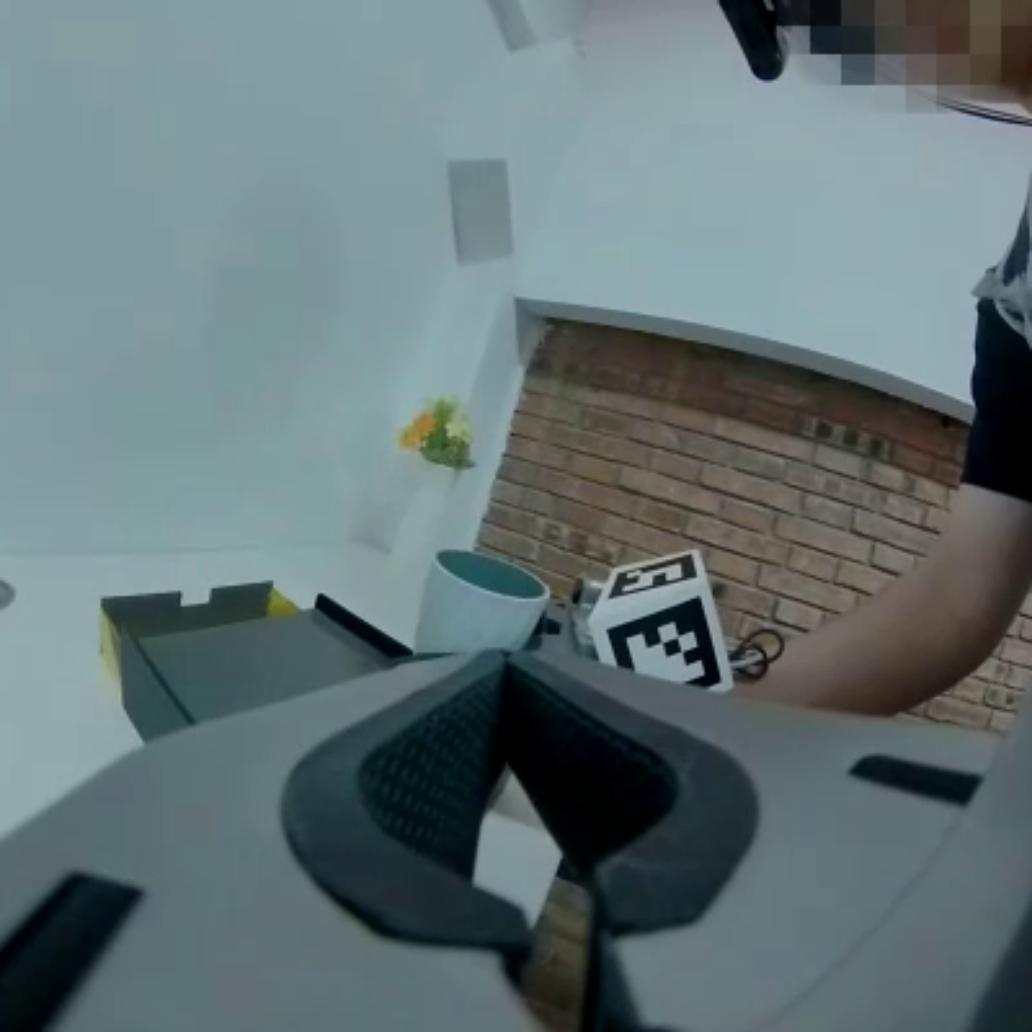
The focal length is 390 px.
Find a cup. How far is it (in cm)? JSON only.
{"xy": [486, 599], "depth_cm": 21.1}
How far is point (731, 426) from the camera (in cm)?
80.1
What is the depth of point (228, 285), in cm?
44.0
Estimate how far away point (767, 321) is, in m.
0.66
